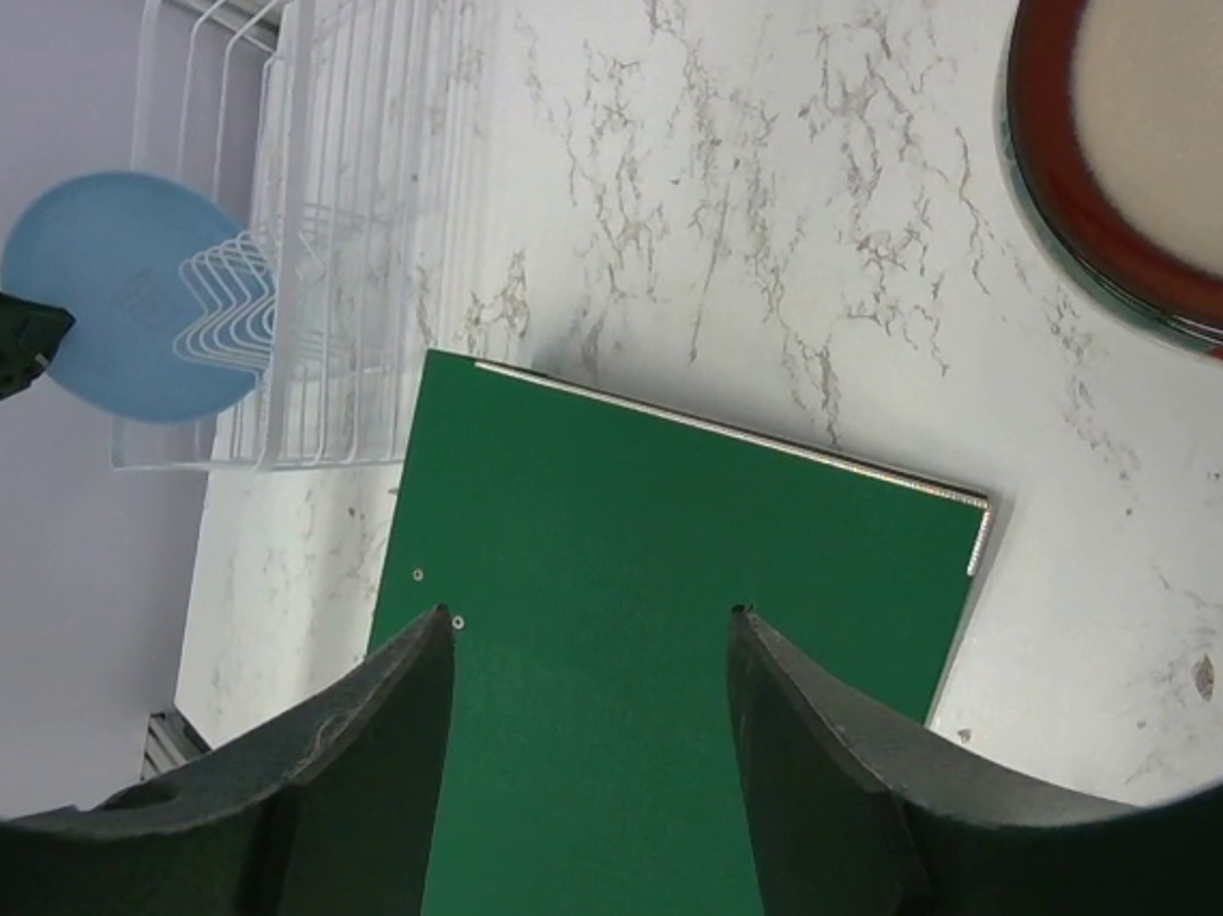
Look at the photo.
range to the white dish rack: 69 centimetres
